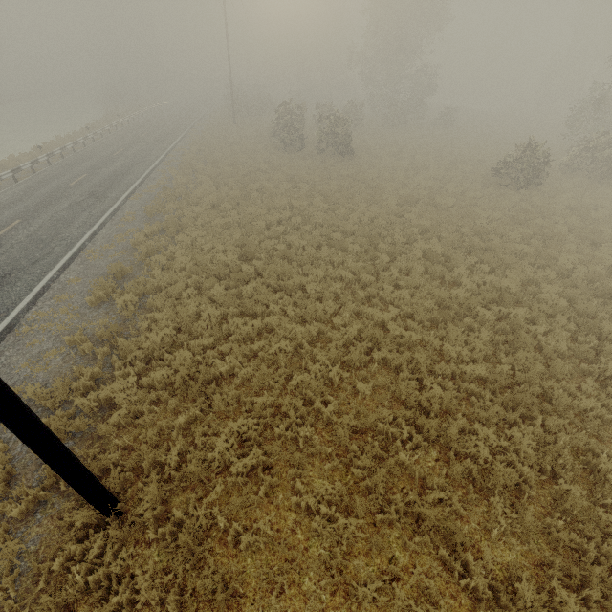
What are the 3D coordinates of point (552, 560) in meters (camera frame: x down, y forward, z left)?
(4.23, 5.08, -4.09)

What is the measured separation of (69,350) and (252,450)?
6.07m

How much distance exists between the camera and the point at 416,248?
43.1ft

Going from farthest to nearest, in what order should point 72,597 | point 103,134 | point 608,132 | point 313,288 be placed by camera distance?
point 103,134, point 608,132, point 313,288, point 72,597

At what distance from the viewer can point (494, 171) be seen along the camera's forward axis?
20.0 m

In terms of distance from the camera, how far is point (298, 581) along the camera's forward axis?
4930 millimetres

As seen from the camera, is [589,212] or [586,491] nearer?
[586,491]

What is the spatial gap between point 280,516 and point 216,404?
2.68m

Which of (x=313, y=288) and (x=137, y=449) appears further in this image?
(x=313, y=288)

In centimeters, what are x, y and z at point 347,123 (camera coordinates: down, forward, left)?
(-1419, 2384, -324)

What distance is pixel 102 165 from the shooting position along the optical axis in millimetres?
21766

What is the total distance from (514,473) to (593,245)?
43.5 ft

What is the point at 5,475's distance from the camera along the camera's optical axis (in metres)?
5.82

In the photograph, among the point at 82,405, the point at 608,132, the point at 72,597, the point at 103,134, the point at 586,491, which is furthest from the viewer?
the point at 103,134

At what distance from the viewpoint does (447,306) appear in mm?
10328

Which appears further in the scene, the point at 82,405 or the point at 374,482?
the point at 82,405

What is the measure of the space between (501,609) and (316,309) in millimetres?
7404

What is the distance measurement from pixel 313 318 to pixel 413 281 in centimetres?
395

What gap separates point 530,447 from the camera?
6.17 m

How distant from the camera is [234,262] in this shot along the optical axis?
38.8 ft
